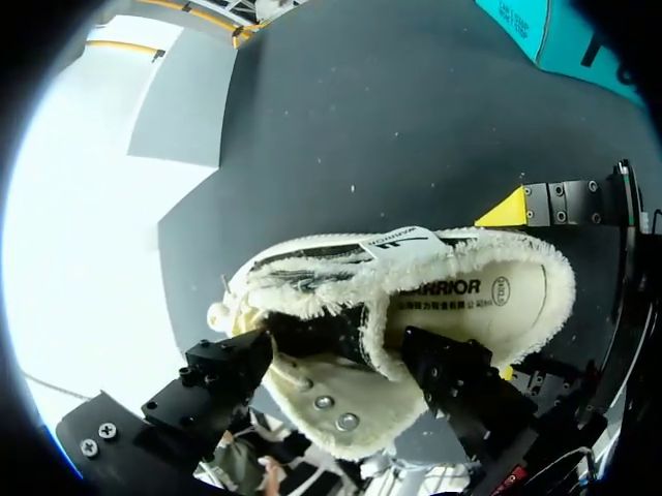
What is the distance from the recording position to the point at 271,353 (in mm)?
109

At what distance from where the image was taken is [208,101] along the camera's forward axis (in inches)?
8.88

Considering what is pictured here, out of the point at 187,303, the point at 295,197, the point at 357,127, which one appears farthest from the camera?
the point at 187,303

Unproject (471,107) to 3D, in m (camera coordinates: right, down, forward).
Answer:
(0.100, -0.109, 0.113)

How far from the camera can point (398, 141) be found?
0.14m

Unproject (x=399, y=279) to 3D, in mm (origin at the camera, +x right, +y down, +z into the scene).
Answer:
(25, 10, 86)

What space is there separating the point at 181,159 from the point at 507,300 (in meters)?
0.35

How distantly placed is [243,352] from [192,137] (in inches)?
11.22

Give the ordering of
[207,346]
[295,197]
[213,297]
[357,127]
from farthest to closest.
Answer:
[213,297], [295,197], [357,127], [207,346]

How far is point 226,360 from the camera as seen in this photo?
65mm

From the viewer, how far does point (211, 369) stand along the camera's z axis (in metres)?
0.06

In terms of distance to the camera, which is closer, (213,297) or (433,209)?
(433,209)

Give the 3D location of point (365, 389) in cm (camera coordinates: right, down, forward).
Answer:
(1.5, 7.2, 10.1)

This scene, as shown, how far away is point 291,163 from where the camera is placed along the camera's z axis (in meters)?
0.20

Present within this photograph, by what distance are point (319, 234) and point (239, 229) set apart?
0.376ft

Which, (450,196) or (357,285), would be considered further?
(450,196)

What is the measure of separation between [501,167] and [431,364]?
5.21 inches

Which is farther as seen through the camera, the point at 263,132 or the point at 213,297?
the point at 213,297

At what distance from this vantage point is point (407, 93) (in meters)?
0.14

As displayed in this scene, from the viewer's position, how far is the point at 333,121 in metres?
0.17

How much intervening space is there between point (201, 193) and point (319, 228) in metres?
0.24

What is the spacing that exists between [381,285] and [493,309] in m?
0.08

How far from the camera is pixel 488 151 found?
113 millimetres
